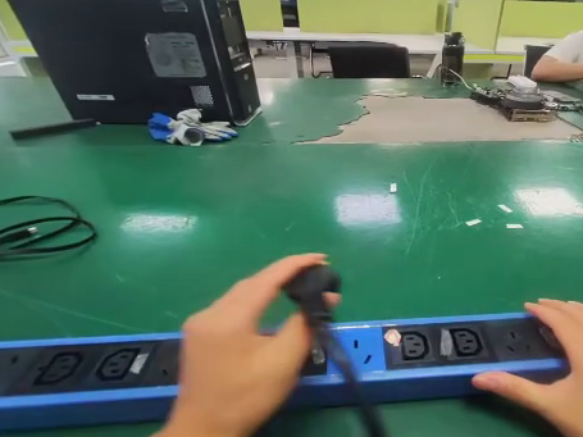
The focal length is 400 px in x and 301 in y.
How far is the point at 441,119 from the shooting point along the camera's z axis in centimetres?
95.3

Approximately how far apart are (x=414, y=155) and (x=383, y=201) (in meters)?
0.225

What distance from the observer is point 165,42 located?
0.914 m

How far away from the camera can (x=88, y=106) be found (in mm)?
1109

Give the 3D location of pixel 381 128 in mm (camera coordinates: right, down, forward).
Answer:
(216, -292, 942)

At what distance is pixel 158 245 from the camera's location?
0.572m

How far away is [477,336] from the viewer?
1.027 ft

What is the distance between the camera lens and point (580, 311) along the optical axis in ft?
0.963

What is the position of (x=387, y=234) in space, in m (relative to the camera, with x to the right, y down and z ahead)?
(0.127, 0.029, 0.528)

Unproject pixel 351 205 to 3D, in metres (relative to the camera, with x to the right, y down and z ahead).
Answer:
(0.091, -0.025, 0.604)

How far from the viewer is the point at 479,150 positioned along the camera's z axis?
2.495ft

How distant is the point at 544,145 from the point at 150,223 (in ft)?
2.542

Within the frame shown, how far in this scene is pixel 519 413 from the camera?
293mm

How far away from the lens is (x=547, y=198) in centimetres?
56.3
